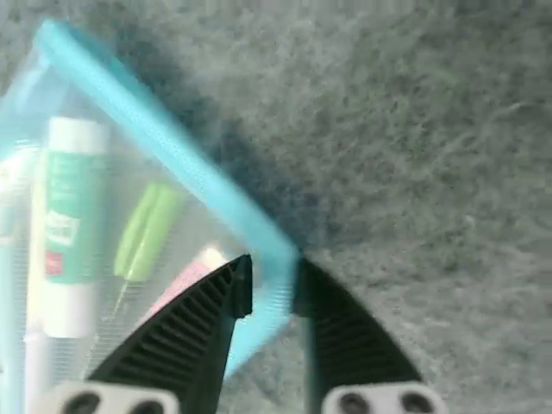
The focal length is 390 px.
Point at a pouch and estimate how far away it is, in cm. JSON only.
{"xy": [119, 215], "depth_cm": 15.0}
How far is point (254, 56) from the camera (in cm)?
13.5
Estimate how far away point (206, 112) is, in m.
0.144
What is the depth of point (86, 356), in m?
0.166
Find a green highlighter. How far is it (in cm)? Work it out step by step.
Pixel: (153, 216)
Endpoints: (119, 242), (157, 259)
Size in pixels = sqrt((157 - 119)**2 + (259 - 242)**2) = 42 px
Actual size ~ 1.7 cm
Depth = focal length * actual size / size in pixels = 390 * 1.7 / 42 = 15.8 cm
